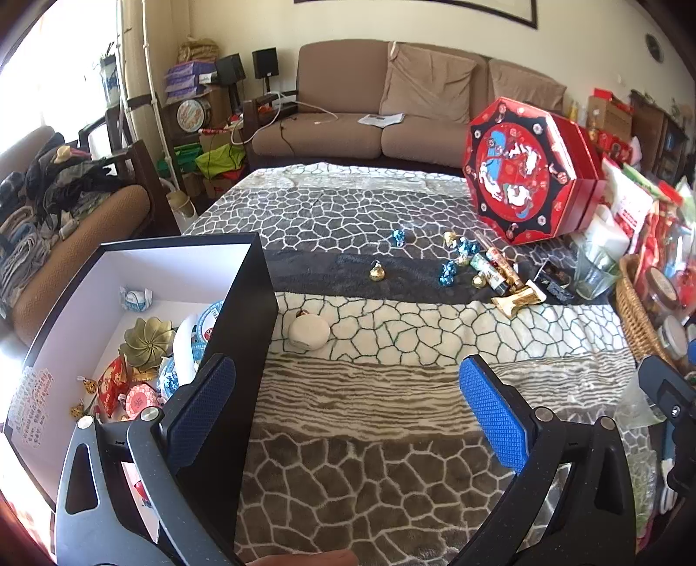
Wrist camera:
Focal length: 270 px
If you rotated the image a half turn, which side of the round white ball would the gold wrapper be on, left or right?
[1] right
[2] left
[2]
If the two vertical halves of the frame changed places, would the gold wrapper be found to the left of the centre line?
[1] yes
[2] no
[1]
